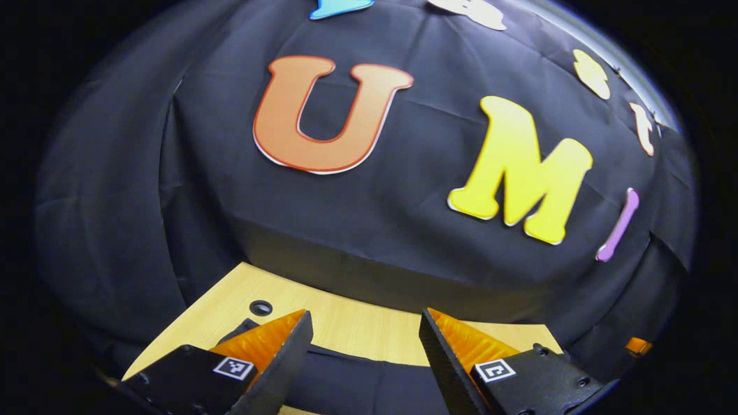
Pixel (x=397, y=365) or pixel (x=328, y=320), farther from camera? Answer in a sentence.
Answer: In this photo, of pixel (x=397, y=365) and pixel (x=328, y=320), the more distant one is pixel (x=328, y=320).
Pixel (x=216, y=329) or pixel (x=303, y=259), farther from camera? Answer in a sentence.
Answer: In this photo, of pixel (x=216, y=329) and pixel (x=303, y=259), the more distant one is pixel (x=303, y=259).
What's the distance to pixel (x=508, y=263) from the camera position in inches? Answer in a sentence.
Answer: The image puts pixel (x=508, y=263) at a depth of 17.1 inches.
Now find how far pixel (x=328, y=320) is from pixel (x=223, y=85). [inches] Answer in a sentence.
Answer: The distance from pixel (x=223, y=85) to pixel (x=328, y=320) is 27.2 inches.
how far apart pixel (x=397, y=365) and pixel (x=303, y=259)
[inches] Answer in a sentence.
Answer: A string stretched from pixel (x=397, y=365) to pixel (x=303, y=259) would measure 13.7 inches.
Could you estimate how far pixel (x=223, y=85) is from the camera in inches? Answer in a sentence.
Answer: The z-distance from the camera to pixel (x=223, y=85) is 14.7 inches.
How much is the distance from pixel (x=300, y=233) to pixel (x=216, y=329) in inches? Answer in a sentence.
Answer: The distance from pixel (x=300, y=233) to pixel (x=216, y=329) is 12.1 inches.
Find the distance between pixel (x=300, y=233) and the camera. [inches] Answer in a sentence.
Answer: The distance between the lens and pixel (x=300, y=233) is 18.4 inches.
